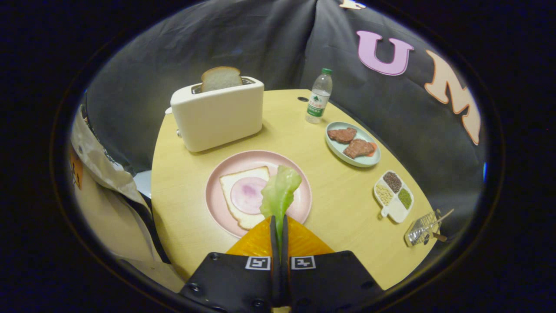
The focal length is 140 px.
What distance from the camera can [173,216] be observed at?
0.21m

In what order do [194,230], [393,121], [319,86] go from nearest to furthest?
[194,230]
[319,86]
[393,121]

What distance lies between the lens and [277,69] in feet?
2.17

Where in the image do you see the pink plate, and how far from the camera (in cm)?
(217, 204), 23.7 cm

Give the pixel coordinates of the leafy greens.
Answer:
[279, 193]

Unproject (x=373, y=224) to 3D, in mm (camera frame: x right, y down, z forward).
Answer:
(219, 172, 257)

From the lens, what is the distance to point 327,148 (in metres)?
0.40

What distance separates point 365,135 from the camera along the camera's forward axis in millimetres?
439

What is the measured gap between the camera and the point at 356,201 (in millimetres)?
298

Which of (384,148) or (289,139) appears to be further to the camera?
(384,148)

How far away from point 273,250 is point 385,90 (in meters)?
0.67

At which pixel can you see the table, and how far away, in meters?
[339, 204], 0.291 meters

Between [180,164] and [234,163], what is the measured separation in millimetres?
152

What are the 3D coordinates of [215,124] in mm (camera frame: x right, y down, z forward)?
(-145, -94, 277)

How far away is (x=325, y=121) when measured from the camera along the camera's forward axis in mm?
503

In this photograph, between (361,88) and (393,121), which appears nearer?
(393,121)

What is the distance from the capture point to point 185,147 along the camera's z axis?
32.8cm

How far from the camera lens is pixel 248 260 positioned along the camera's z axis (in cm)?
6.2

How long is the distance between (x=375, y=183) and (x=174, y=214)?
506 millimetres

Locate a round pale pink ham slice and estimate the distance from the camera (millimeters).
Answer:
[246, 195], 245 millimeters

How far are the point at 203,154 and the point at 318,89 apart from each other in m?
0.39
